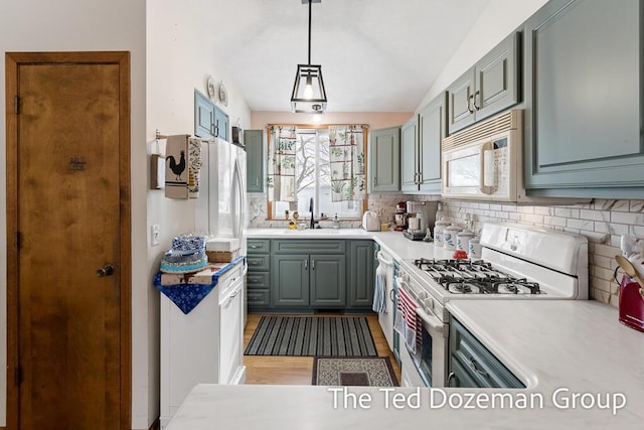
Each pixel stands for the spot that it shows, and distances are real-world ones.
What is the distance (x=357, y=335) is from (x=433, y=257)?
1.22 metres

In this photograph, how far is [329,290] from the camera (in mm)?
3896

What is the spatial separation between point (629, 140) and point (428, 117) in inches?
83.4

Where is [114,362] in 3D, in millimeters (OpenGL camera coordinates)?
(-1167, -825, -1979)

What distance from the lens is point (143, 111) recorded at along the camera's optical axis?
1.94 m

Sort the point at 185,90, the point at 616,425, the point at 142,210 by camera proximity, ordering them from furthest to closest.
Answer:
the point at 185,90 > the point at 142,210 > the point at 616,425

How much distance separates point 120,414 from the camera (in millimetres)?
1975

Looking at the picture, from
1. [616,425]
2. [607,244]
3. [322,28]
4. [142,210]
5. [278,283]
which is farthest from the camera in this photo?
[278,283]

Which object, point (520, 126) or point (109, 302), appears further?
point (109, 302)

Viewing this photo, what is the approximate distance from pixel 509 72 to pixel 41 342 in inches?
111

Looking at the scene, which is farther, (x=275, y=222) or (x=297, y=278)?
(x=275, y=222)

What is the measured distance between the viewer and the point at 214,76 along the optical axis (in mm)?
3119

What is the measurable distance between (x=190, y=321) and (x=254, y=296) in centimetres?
191

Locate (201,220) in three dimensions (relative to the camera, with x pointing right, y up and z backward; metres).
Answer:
(-0.85, -0.04, -2.50)

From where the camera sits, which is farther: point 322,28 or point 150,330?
point 322,28

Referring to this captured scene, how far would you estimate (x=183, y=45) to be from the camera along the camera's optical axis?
2.43m

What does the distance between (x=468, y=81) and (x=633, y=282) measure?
1380mm

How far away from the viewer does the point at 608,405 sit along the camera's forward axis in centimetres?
78

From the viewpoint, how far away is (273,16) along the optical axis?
2.78m

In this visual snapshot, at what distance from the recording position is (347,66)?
3520mm

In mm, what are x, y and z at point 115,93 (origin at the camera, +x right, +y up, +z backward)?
(-1141, 672, -1944)

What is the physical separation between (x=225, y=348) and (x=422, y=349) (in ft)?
3.81

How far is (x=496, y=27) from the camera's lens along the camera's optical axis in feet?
8.01
